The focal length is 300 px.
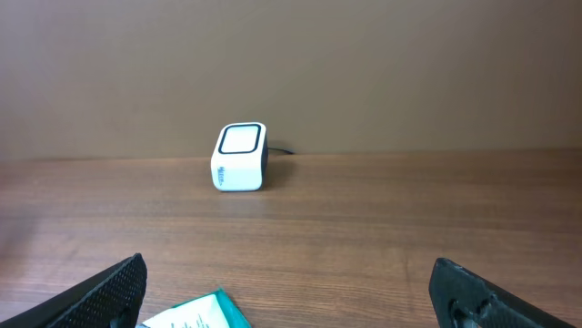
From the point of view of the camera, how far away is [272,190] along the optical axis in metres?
0.513

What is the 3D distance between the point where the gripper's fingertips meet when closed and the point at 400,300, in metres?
0.252

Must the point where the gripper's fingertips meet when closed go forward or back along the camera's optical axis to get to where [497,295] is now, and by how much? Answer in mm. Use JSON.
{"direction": "back", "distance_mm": 27}

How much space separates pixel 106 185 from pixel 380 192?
0.530m

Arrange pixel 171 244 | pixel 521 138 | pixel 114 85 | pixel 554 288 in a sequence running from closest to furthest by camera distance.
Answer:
1. pixel 554 288
2. pixel 171 244
3. pixel 521 138
4. pixel 114 85

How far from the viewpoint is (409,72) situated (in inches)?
21.01

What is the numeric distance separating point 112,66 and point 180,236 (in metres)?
0.425

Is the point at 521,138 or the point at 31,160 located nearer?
the point at 521,138

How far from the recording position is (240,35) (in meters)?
0.551

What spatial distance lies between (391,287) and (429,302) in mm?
38

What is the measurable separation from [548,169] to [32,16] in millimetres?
1011

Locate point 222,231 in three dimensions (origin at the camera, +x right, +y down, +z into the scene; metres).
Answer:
(-0.094, 0.098, 0.422)

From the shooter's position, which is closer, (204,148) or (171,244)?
(171,244)

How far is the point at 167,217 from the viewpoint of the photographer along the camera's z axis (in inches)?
18.48

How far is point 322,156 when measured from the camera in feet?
2.042

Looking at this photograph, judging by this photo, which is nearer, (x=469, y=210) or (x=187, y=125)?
(x=469, y=210)

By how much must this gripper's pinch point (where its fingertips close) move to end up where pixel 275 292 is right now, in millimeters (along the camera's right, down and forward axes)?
(-13, 104, 223)

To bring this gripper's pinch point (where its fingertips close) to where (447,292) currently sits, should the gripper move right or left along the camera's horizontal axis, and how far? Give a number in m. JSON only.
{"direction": "right", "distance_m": 0.046}

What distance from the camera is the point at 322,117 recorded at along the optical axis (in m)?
0.598

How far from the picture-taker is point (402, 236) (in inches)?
14.91

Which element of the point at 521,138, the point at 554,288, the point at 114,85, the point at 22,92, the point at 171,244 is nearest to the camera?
the point at 554,288

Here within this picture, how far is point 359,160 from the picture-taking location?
1.930 ft

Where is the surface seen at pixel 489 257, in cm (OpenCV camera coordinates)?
(22.9, 10.7, 33.3)

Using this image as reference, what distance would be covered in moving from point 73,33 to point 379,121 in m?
0.647

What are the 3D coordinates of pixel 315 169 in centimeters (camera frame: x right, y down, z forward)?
(5.2, 1.3, 56.9)

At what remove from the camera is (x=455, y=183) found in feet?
1.572

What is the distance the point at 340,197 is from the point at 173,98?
413 mm
